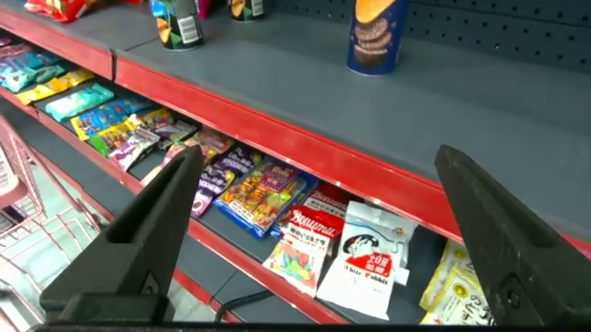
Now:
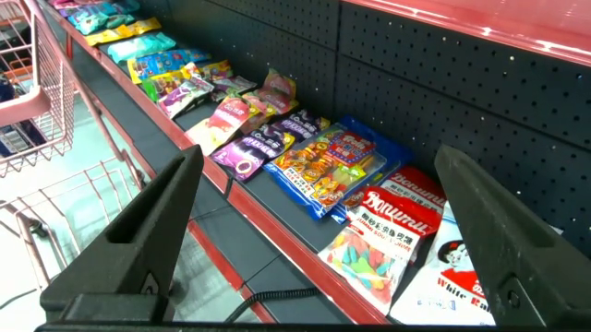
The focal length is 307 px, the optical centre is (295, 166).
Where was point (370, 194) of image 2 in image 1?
[295, 212]
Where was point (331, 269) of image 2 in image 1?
[274, 273]
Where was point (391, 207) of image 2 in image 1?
[310, 220]
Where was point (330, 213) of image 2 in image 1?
[268, 231]
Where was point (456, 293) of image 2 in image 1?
[356, 272]
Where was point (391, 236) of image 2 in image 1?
[312, 241]
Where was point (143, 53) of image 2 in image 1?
[83, 107]
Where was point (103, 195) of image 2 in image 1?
[60, 244]
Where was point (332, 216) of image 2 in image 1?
[271, 233]
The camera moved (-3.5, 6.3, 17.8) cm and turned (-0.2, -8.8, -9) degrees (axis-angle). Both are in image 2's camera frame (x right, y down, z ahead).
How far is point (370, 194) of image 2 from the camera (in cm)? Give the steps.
Match in image 1: (295, 212)
Lens distortion: small
With the camera's turn undone = (295, 212) rotated by (0.2, 8.8, 9) degrees = (335, 215)
Disparity in x = 335 - 370 = -35 px
Pixels from centre = 335 - 295 = 40 px
Depth = (focal length · move right - pixels from centre · move ahead) / disparity = (307 · (-3.5) - 40 · 17.8) / (-35) = (-1074.5 - 712) / (-35) = -1786.5 / (-35) = 51.0 cm
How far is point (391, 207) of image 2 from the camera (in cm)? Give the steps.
Match in image 1: (310, 220)
Lens distortion: small
With the camera's turn undone = (310, 220) rotated by (0.2, 8.8, 9) degrees = (349, 225)
Disparity in x = 349 - 391 = -42 px
Pixels from centre = 349 - 295 = 54 px
Depth = (focal length · move right - pixels from centre · move ahead) / disparity = (307 · (-3.5) - 54 · 17.8) / (-42) = (-1074.5 - 961.2) / (-42) = -2035.7 / (-42) = 48.5 cm
